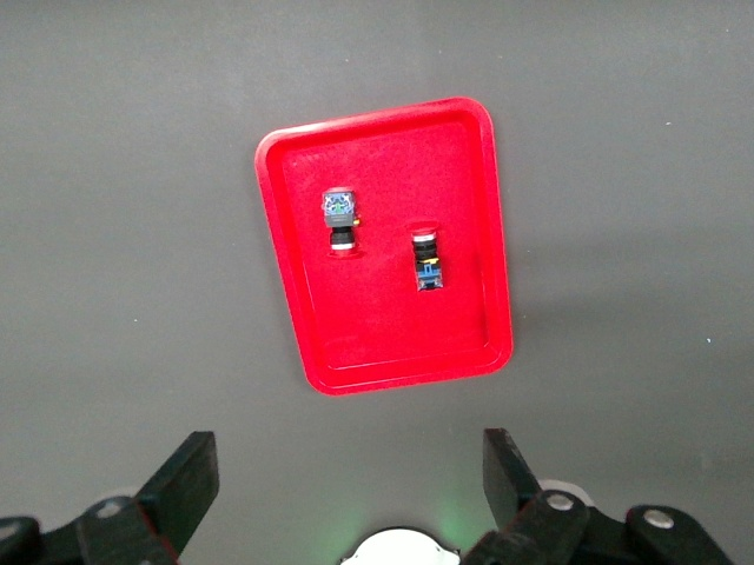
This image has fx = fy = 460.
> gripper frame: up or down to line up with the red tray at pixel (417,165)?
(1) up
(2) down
(1)
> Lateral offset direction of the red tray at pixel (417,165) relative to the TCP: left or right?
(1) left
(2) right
(2)
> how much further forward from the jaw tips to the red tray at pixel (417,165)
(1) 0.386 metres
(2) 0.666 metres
(1)
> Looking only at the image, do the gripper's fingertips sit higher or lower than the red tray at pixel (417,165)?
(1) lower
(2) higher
(1)
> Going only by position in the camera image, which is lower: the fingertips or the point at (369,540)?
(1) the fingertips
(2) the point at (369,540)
(2)
